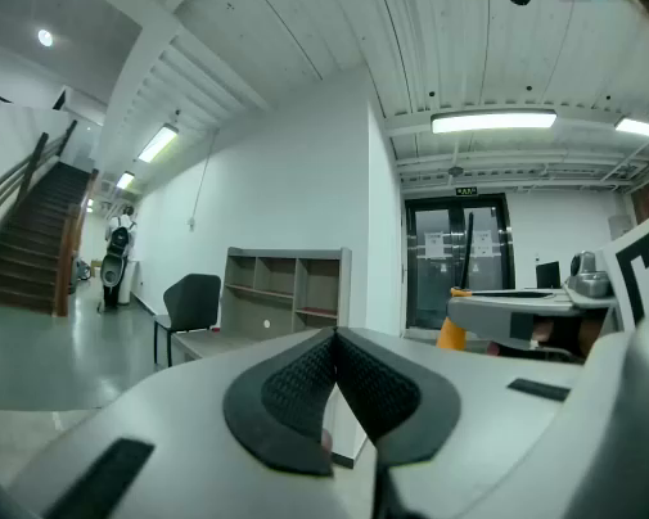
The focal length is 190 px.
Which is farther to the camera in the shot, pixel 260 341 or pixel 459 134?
pixel 459 134

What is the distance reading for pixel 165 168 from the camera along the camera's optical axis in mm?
2809

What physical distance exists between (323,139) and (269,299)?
1.158 m

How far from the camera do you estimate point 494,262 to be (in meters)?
2.719

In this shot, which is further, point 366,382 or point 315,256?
point 315,256

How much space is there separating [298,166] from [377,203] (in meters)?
0.609

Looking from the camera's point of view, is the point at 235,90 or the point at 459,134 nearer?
the point at 235,90

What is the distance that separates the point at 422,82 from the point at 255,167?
5.590 feet

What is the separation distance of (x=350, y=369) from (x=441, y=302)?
3671 mm

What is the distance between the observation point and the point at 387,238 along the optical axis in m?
1.461

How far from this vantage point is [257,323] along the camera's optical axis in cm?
127.8

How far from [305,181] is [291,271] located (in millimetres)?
599

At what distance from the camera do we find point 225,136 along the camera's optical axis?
1.848 meters

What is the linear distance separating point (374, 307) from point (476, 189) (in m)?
2.595

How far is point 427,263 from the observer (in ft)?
10.598

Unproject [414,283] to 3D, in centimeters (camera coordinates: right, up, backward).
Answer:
(160.2, -45.2, -330.2)

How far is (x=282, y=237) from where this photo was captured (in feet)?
4.139

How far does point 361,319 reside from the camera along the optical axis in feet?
3.183

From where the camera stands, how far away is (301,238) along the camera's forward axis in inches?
46.80

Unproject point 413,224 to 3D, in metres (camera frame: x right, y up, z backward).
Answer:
(1.654, 0.634, -3.370)

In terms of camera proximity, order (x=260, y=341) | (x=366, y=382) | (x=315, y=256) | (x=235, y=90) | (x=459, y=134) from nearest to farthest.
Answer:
(x=366, y=382)
(x=315, y=256)
(x=260, y=341)
(x=235, y=90)
(x=459, y=134)

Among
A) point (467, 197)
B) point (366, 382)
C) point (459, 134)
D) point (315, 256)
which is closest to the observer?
point (366, 382)

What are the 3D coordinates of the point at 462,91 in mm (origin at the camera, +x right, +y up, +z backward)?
(1118, 1318, -1005)
